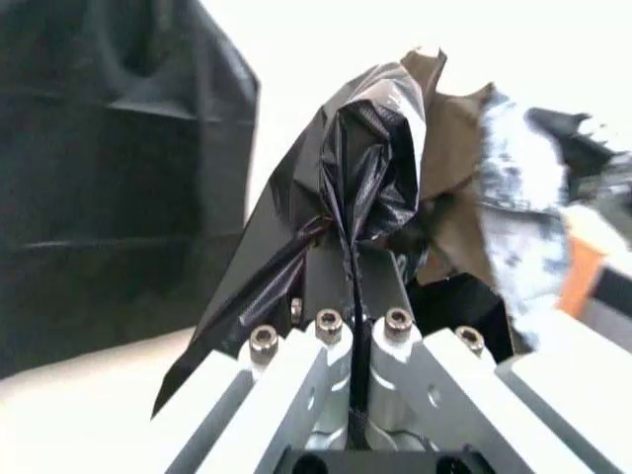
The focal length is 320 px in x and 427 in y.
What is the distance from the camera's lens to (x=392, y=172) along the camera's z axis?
12.5 cm

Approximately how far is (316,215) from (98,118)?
29.9 centimetres

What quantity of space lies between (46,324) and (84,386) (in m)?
0.105

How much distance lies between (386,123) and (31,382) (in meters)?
0.493

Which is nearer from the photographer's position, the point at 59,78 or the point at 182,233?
the point at 59,78

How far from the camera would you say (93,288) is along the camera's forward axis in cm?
37.7

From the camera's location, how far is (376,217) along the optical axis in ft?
0.425

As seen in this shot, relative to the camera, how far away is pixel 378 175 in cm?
12.4

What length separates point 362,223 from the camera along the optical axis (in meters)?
0.126

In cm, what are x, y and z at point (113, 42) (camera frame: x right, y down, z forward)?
(-19.7, -14.2, 30.7)

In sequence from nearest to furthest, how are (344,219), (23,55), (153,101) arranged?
(344,219) < (23,55) < (153,101)

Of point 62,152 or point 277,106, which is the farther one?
point 277,106

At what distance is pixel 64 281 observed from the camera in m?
0.355

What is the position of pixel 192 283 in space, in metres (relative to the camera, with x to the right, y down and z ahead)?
(-0.182, 0.049, 0.470)

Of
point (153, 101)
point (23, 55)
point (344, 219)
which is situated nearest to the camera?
point (344, 219)

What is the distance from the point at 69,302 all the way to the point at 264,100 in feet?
1.022

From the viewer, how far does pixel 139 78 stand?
1.091ft

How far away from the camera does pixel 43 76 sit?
28.2cm

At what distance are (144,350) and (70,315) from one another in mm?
123

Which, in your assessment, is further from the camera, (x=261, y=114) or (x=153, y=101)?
(x=261, y=114)

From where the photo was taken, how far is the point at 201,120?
0.395m

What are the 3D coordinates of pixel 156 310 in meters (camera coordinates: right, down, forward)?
(-0.222, 0.075, 0.445)

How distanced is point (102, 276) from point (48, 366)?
4.74 inches
